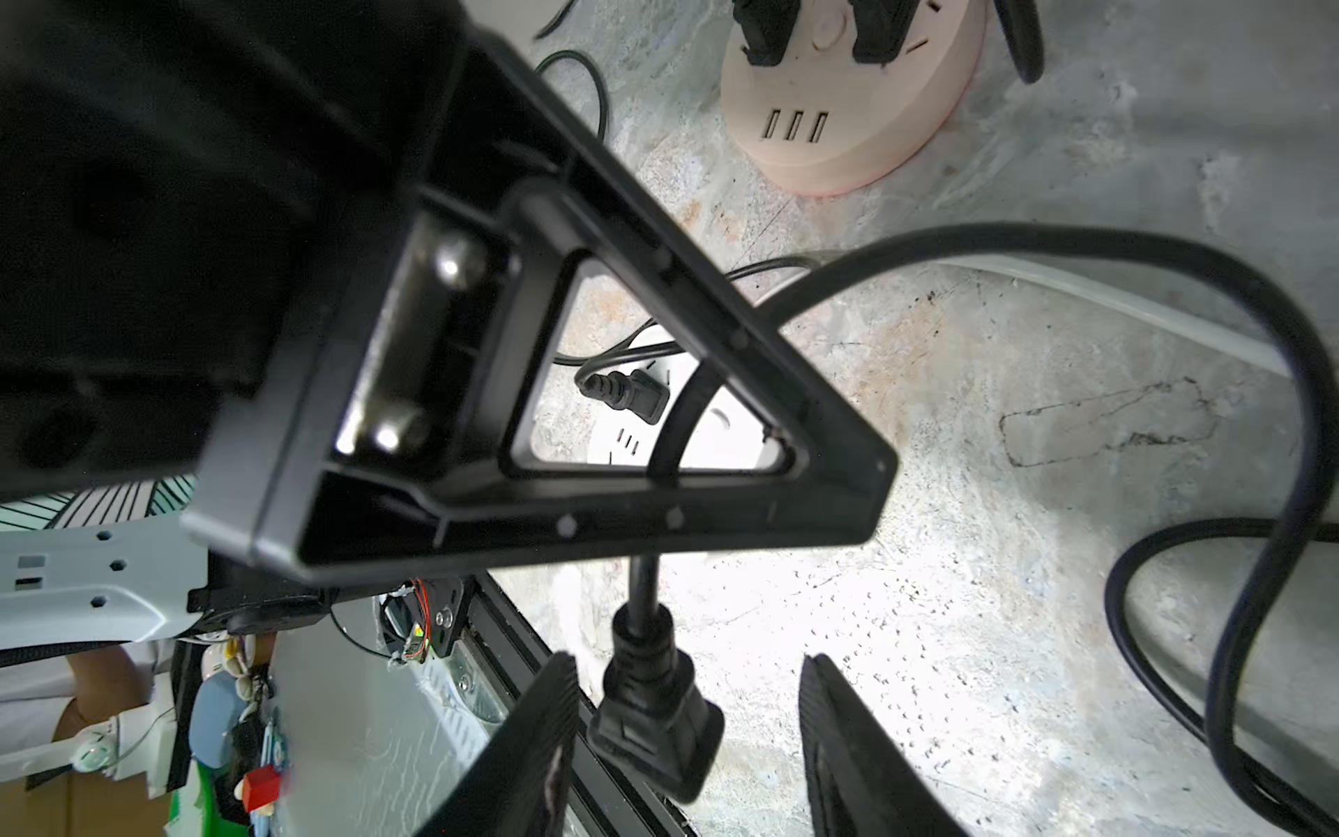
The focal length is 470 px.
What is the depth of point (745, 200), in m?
0.253
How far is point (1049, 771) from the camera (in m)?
0.162
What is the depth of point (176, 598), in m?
0.285
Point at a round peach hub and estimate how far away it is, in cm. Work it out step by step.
Location: (849, 95)
Opposite edges: (721, 98), (959, 98)
Apparent size = 959 - 721 = 238 px
Real size ≈ 10.3 cm
Distance = focal length × real size / apparent size = 470 × 10.3 / 238 = 20.3 cm
